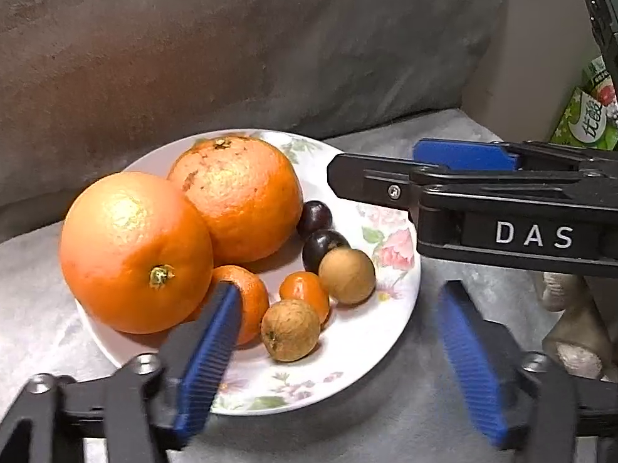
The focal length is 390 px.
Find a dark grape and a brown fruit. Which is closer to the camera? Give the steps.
Dark grape: at (324, 236), depth ≈ 19.9 cm
Brown fruit: at (290, 326), depth ≈ 14.7 cm
Compare the depths: 14.7 < 19.9
Answer: brown fruit
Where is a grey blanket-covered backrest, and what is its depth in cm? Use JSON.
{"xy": [29, 47], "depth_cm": 13.4}
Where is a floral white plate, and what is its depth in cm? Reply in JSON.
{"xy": [259, 386], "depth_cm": 13.8}
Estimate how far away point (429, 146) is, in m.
0.194
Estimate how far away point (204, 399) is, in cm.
7.6
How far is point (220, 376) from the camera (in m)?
0.089
